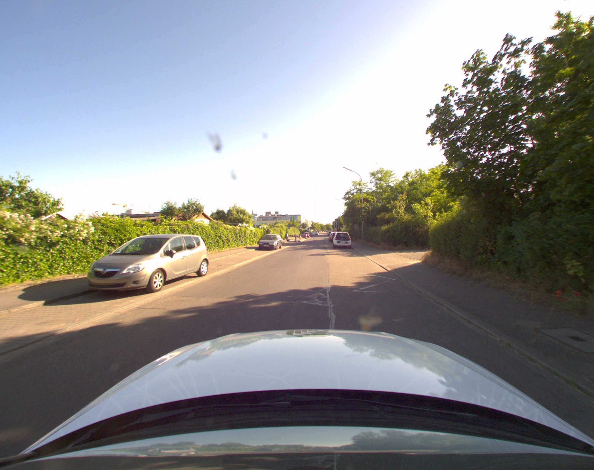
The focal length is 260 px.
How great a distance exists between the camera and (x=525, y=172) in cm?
540

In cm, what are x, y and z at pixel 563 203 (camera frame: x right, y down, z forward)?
(520, -61, 494)

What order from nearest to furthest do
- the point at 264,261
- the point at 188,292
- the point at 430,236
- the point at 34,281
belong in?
the point at 188,292
the point at 34,281
the point at 430,236
the point at 264,261

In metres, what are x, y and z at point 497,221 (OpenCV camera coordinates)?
(5.80, -0.39, 7.37)

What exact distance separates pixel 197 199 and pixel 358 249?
13.3m

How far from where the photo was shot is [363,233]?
30.6 m

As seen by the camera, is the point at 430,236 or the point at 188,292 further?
the point at 430,236

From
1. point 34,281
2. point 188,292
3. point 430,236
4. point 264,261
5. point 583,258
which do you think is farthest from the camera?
point 264,261

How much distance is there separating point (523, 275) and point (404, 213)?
62.4 ft

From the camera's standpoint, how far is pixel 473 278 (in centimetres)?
737

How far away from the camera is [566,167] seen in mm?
4677

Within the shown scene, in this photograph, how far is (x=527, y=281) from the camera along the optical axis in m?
5.60

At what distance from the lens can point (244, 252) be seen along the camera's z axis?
20.8 meters

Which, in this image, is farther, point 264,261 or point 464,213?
point 264,261

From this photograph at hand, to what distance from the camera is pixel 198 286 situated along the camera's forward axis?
25.0 feet

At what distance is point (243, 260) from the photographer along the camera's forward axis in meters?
14.7

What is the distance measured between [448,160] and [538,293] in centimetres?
381

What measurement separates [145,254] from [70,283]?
235 cm

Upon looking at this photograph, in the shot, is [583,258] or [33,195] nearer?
[583,258]

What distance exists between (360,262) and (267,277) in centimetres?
613

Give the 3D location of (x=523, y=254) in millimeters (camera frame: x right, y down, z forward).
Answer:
(4617, 387, 5190)

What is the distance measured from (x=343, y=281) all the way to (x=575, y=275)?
4.84 metres

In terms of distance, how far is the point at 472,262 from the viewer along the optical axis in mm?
7716
